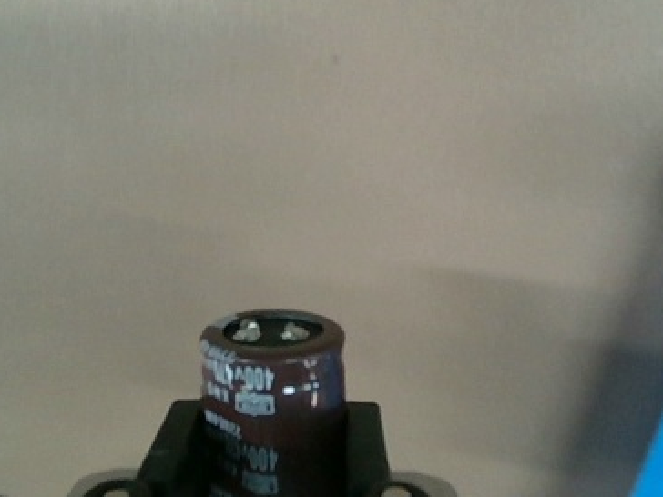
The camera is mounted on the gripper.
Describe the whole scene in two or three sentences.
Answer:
A dark brown cylindrical capacitor with pale printed markings stands upright between two black gripper fingers at the bottom of the view, its two metal terminals facing up. Behind it is a plain, greyish-beige surface with soft shadows. A bit of bright blue shows in the lower right corner.
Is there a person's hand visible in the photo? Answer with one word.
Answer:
No
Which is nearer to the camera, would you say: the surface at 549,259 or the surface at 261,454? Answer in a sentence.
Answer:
That would be the surface at 261,454.
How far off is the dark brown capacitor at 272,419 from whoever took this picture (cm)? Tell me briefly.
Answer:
Close to 14.3 cm.
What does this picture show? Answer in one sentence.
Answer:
It shows a dark brown capacitor with two metal terminals between black gripper fingers, in front of a plain greyish-beige surface.
